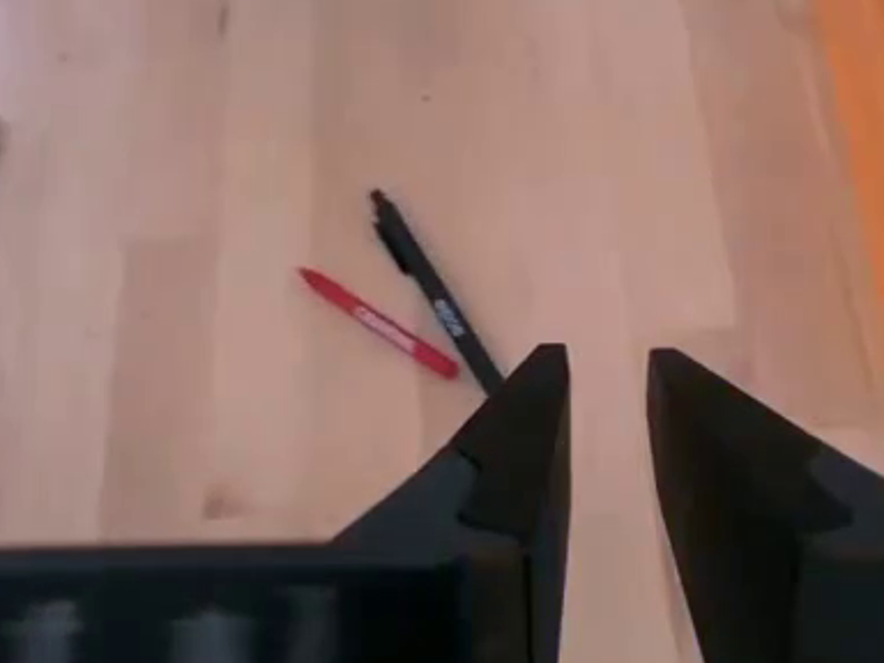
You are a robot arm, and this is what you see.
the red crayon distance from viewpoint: 0.332 meters
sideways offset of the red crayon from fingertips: Left: 0.092 meters
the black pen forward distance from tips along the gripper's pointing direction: 0.209 meters
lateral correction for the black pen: Left: 0.061 meters
